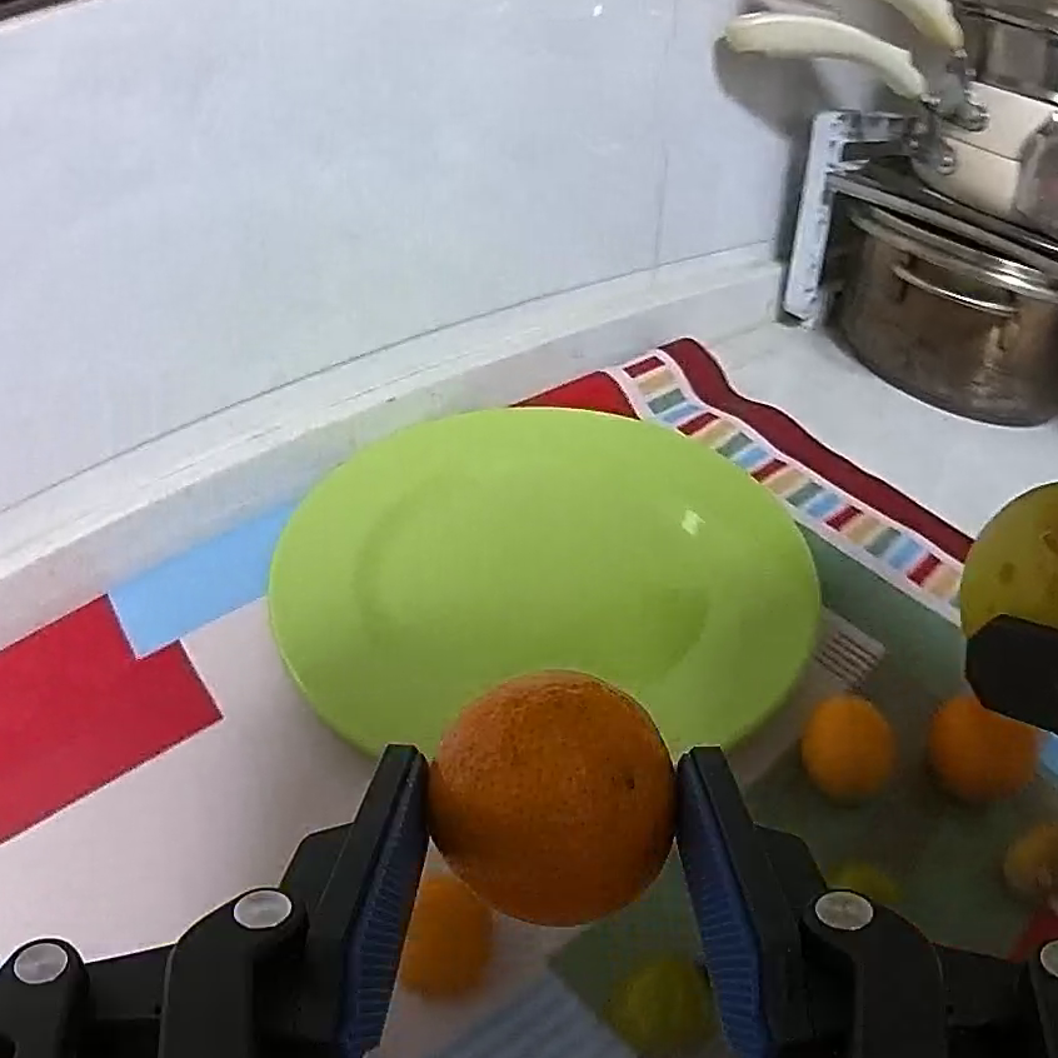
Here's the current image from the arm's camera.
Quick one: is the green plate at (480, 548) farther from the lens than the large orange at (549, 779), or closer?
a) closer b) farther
b)
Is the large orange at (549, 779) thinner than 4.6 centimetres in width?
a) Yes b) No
a)
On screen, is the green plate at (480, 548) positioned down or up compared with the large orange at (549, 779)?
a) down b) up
b)
